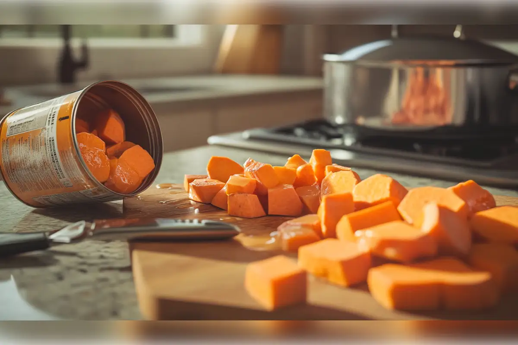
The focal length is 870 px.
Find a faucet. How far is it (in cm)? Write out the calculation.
Location: (69, 59)
Edges: (69, 83), (70, 25)
Apparent size = sqrt((70 - 69)^2 + (83 - 25)^2) = 58 px
Real size ≈ 19.0 cm
Depth = focal length * real size / apparent size = 870 * 19.0 / 58 = 285.0 cm
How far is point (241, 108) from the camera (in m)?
2.750
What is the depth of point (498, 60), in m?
1.640
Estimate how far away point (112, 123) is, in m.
1.435
